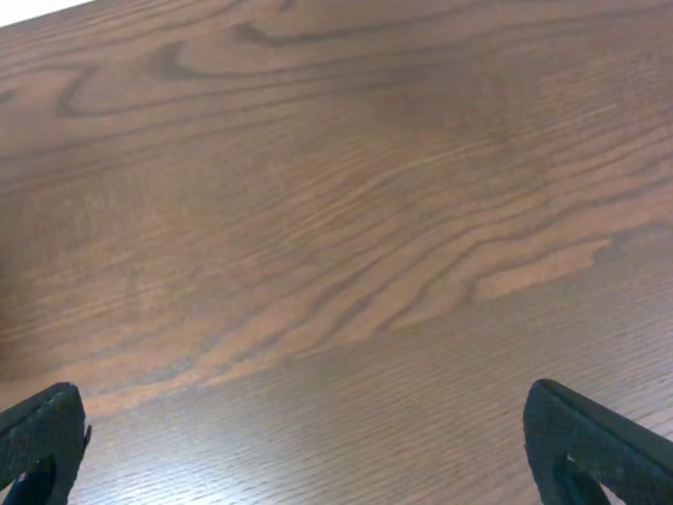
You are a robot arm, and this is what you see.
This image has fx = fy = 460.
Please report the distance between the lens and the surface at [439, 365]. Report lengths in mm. roughly 354 millimeters
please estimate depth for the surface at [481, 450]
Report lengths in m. roughly 0.346 meters
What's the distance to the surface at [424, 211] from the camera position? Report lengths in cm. roughly 37.1 centimeters
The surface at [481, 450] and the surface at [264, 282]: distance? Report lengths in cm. roughly 20.5 centimeters
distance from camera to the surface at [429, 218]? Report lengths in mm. roughly 371 millimeters
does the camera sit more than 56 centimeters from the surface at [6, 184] no
